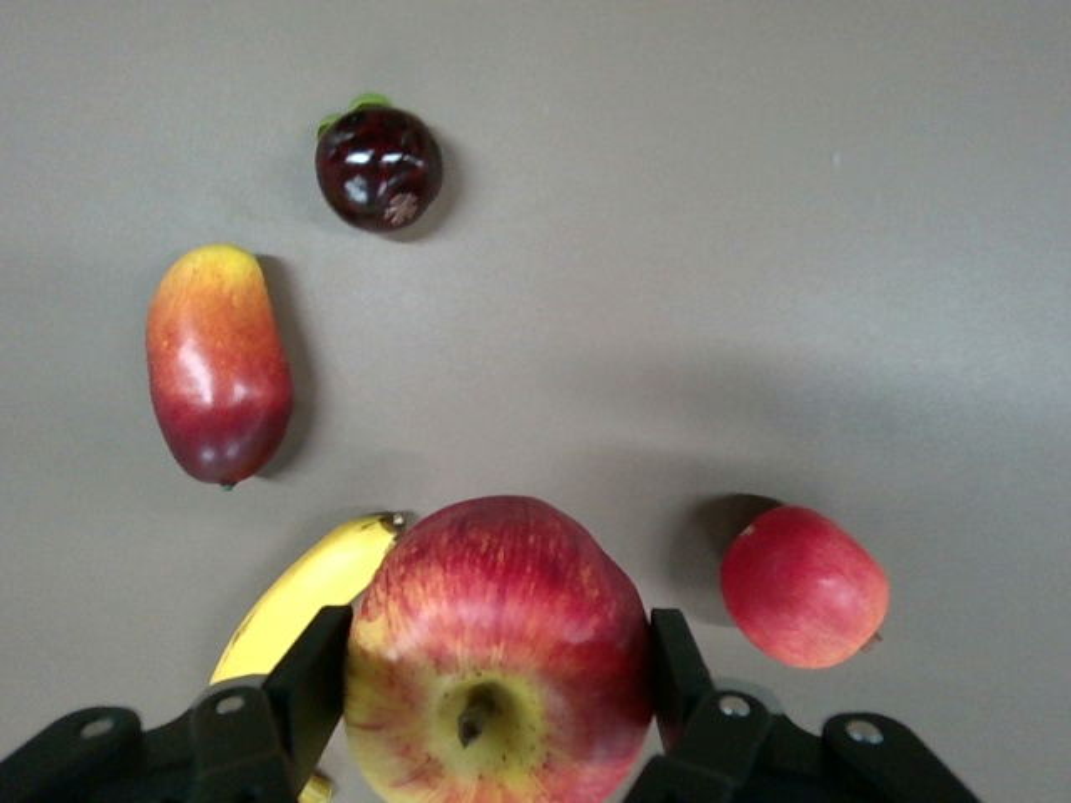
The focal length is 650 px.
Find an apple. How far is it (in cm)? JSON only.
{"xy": [499, 681], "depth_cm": 12.9}
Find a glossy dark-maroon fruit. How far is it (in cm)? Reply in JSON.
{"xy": [377, 151], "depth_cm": 29.8}
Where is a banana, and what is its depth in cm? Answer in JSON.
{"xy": [332, 572], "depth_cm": 34.3}
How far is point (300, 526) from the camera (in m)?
0.38
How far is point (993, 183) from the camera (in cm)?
34.1
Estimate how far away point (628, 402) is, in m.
0.36
